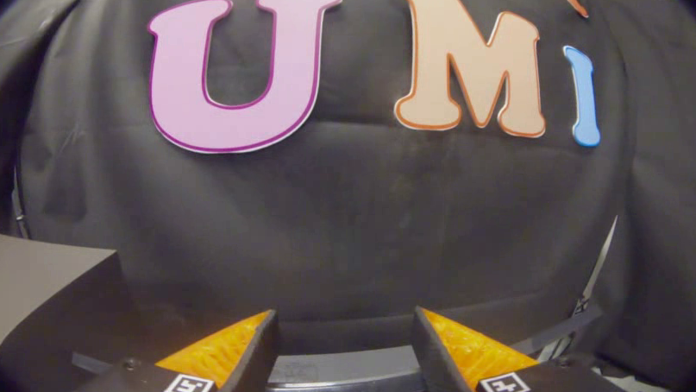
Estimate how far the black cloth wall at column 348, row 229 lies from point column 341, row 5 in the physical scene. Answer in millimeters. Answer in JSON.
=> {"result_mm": 392}
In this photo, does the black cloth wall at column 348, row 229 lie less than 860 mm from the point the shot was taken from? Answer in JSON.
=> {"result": true}
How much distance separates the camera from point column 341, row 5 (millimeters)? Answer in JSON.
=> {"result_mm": 330}
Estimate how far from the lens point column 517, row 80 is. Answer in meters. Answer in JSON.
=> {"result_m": 0.394}
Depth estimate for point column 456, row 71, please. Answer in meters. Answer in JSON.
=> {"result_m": 0.363}
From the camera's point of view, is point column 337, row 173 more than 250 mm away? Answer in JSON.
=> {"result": true}
